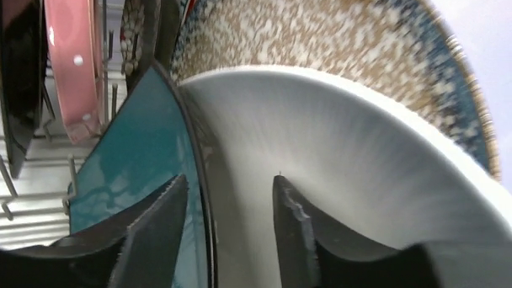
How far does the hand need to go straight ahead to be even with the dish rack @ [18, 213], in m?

0.063 m

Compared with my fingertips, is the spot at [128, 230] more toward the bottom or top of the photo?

bottom

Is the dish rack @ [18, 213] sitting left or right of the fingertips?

left

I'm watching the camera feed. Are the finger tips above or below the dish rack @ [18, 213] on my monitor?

above

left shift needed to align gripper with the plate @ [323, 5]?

no

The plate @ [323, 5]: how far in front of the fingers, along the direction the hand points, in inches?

3.5 in

